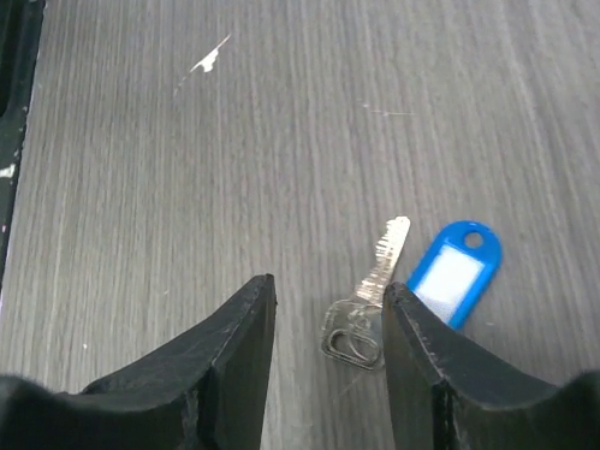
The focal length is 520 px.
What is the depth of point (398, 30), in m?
0.204
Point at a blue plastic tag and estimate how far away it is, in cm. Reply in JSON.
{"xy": [452, 273], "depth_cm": 16.3}
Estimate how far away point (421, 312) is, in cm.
11.6
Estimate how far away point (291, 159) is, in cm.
20.0
